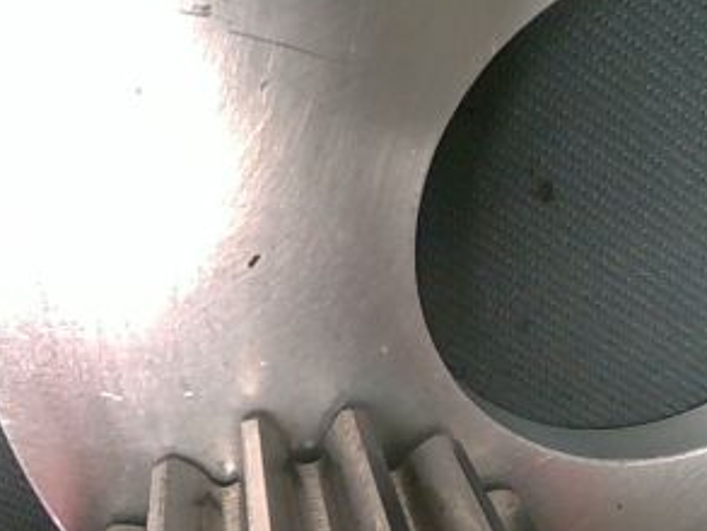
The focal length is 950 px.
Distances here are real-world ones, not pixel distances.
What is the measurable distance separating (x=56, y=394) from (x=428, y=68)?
0.047m

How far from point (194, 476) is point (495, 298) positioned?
3.7 cm

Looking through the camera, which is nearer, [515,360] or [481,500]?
[481,500]

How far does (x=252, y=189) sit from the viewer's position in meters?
0.087

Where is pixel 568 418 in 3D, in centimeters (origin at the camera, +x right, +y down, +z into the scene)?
(2.4, 1.8, 10.9)

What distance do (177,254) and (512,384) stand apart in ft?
0.136

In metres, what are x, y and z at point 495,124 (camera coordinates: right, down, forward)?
(0.014, -0.014, 0.097)

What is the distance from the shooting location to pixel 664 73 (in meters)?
0.100

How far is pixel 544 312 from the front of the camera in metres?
0.105

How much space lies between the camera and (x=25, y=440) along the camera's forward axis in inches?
3.62

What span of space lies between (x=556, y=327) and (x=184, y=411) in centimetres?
4.2

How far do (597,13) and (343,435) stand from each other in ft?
0.154

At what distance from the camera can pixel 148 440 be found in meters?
0.093

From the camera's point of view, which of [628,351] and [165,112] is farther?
[628,351]

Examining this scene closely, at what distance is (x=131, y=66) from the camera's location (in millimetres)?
82

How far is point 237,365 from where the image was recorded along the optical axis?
0.300ft

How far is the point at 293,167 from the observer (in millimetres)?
87

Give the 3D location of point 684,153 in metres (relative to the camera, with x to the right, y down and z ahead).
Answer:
(0.033, -0.011, 0.103)

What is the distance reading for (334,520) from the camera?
8.1 centimetres

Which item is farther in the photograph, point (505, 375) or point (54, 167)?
point (505, 375)
